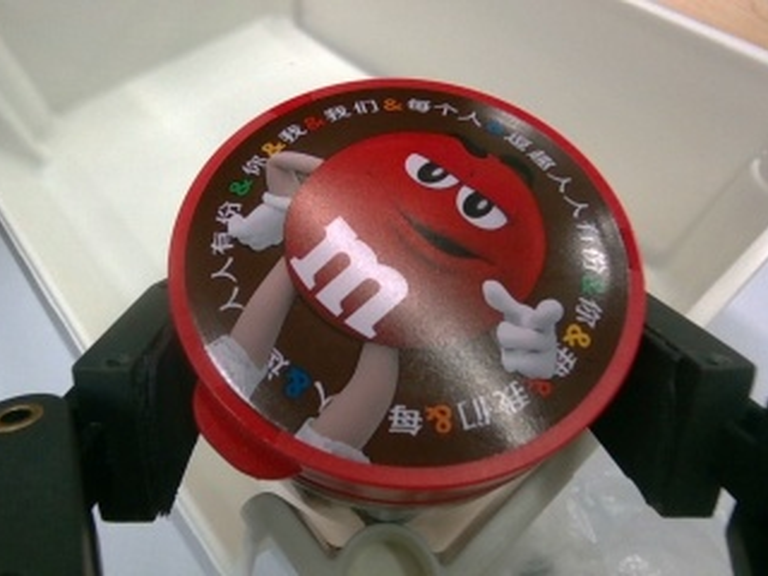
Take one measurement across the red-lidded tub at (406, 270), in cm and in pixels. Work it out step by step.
Physical size ≈ 6.9 cm
Opposite edges: (179, 328), (638, 252)
Size in pixels = √((638 - 179)² + (328 - 252)²) = 465 px
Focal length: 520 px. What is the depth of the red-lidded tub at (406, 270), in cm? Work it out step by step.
Depth = focal length · physical size / size in pixels = 520 · 6.9 / 465 = 7.7 cm
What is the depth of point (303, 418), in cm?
6.5
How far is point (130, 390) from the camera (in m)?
0.07
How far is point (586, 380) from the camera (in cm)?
6.9
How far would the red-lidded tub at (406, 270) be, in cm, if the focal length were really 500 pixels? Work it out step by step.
Depth = focal length · physical size / size in pixels = 500 · 6.9 / 465 = 7.4 cm
